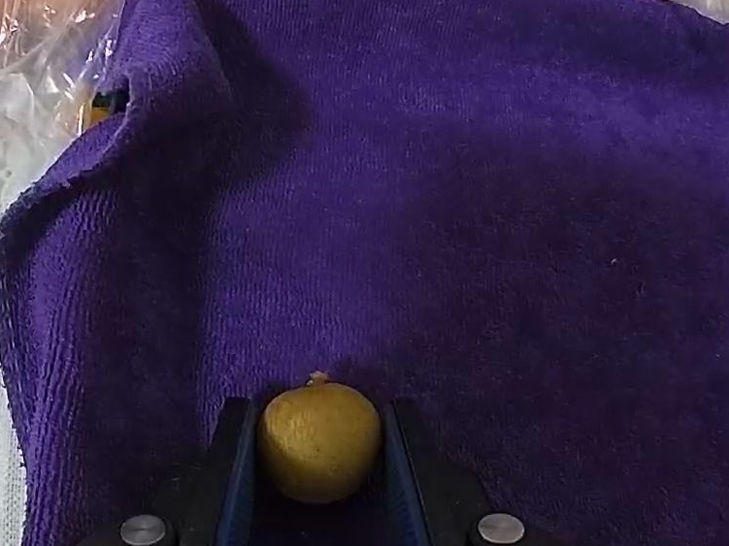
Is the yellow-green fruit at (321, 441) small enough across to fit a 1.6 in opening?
Yes

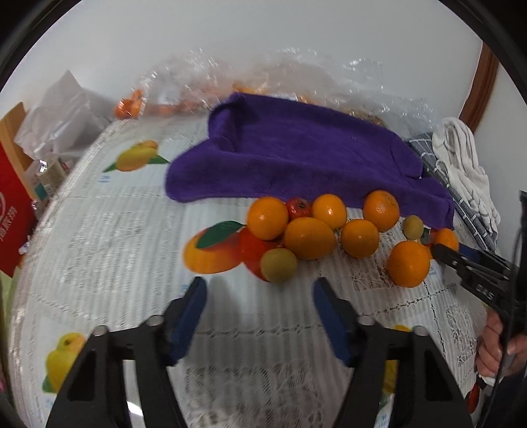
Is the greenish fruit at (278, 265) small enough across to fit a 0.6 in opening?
No

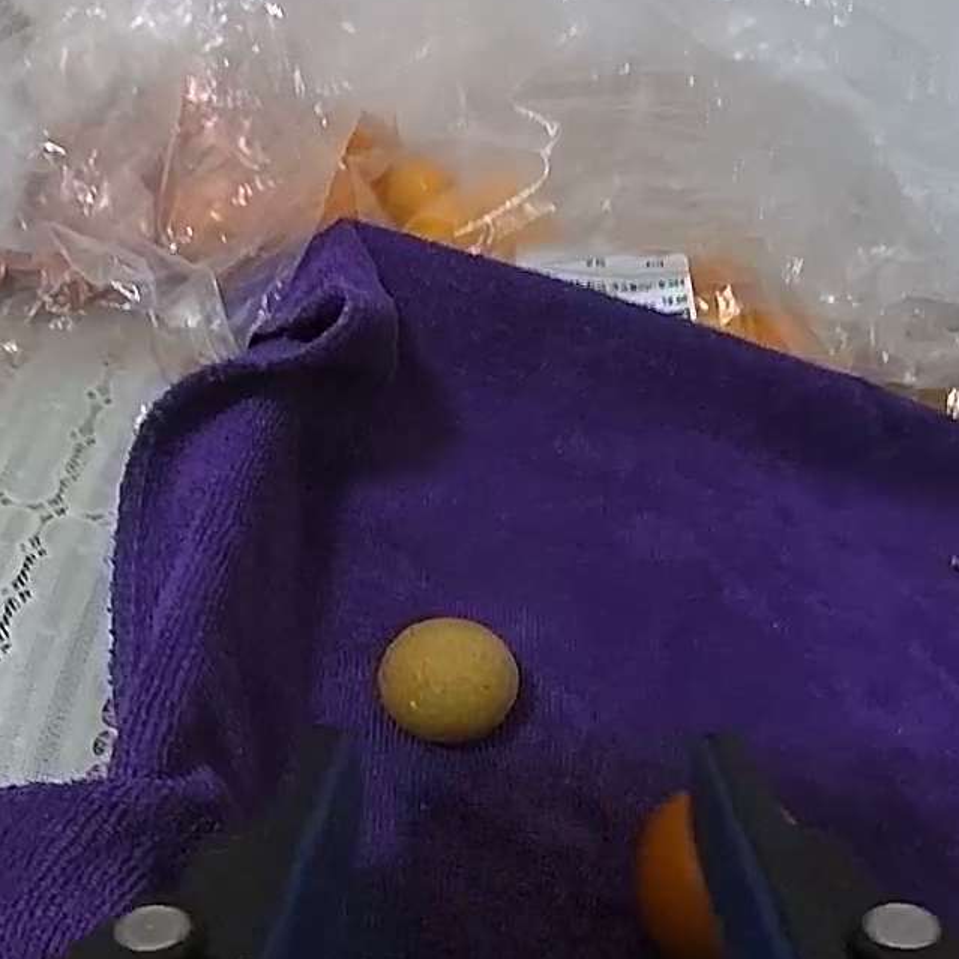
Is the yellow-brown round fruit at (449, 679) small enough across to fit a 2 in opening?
Yes

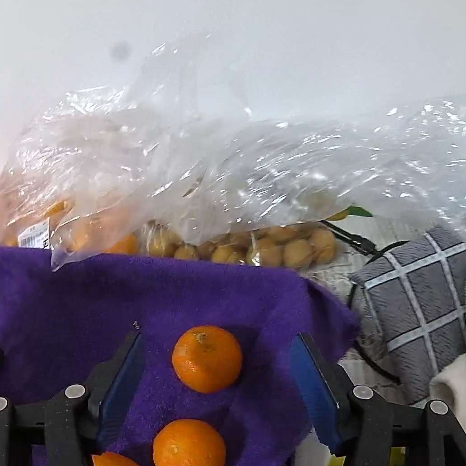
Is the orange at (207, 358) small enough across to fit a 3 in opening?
Yes

